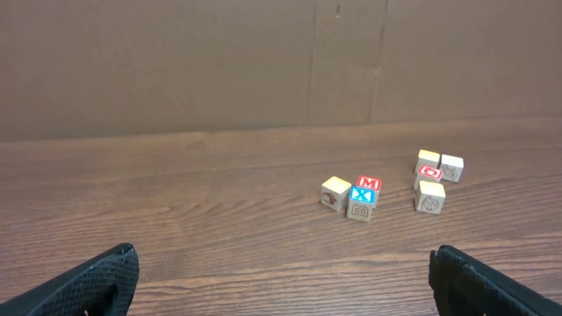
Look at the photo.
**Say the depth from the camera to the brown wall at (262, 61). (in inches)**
22.5

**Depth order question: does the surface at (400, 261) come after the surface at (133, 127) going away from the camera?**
No.

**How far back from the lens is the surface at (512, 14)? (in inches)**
23.5

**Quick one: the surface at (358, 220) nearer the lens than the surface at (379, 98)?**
Yes.

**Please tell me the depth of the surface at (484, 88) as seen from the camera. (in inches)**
26.2

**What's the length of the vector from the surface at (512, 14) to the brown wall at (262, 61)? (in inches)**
21.1

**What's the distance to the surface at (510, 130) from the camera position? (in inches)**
25.0

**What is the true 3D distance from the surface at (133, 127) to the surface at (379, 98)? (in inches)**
21.3

